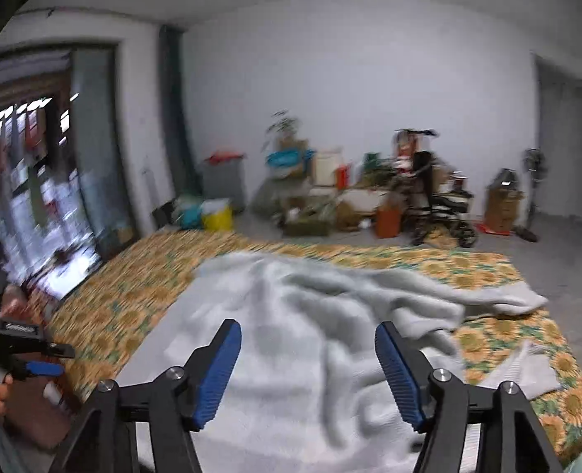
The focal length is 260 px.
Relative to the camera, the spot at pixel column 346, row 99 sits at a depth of 2.16 m.
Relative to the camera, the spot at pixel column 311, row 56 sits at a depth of 2.05 m.
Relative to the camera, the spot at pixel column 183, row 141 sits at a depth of 2.68 m.
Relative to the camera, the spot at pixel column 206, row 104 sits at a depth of 2.52 m.
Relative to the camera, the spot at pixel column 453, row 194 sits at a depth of 1.92 m.
